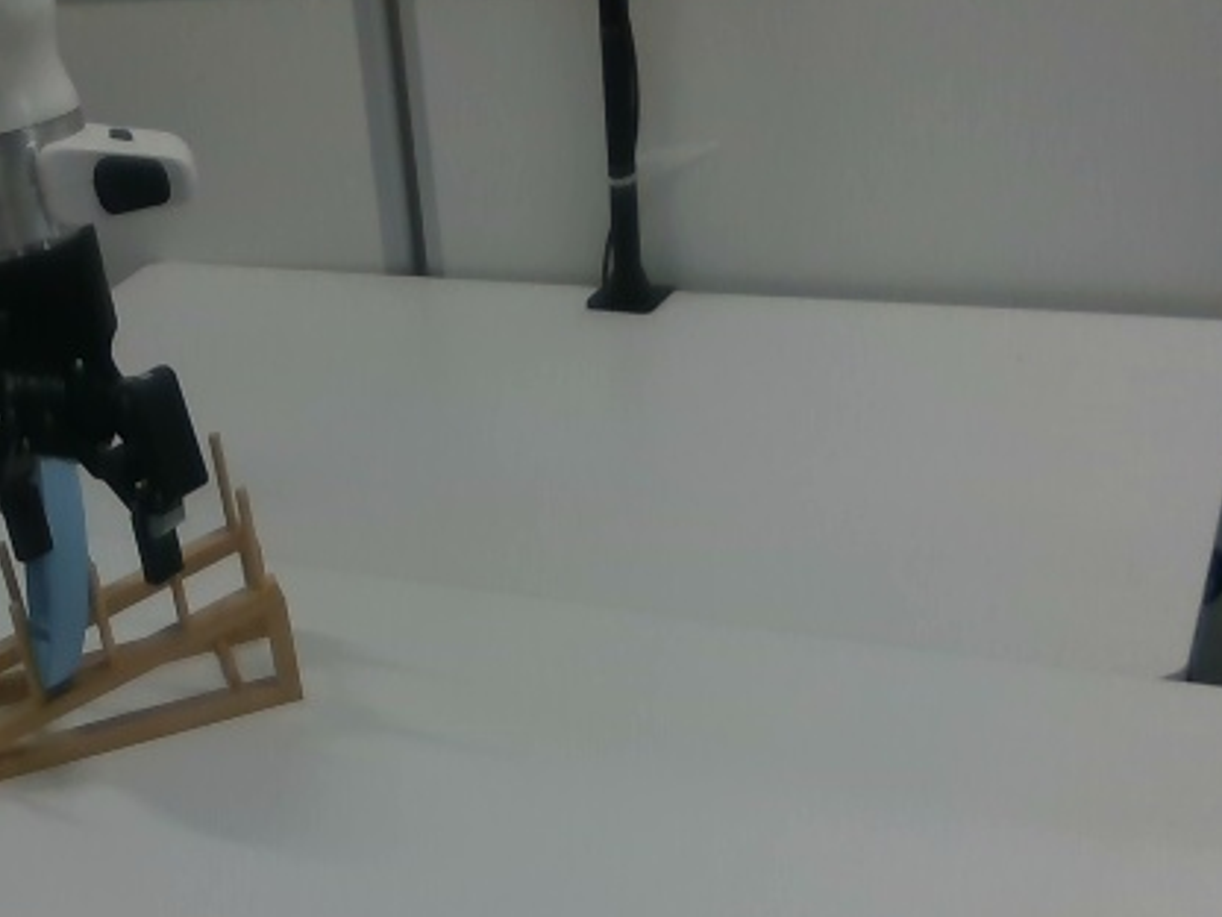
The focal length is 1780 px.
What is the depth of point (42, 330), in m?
0.797
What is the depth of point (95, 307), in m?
0.811
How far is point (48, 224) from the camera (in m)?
0.776
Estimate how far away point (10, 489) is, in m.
0.893
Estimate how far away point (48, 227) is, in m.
0.776
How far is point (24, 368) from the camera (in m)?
0.804
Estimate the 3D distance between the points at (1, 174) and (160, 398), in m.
0.118
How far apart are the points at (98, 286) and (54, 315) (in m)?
0.028
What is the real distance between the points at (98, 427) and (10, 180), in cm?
12.0
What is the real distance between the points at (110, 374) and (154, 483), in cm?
5.6
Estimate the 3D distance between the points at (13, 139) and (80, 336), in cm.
9.2
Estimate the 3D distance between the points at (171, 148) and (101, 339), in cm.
9.2
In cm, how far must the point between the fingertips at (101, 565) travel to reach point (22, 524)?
4.9
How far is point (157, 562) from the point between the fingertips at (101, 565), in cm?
5.1
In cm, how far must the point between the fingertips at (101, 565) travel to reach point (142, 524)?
6.0
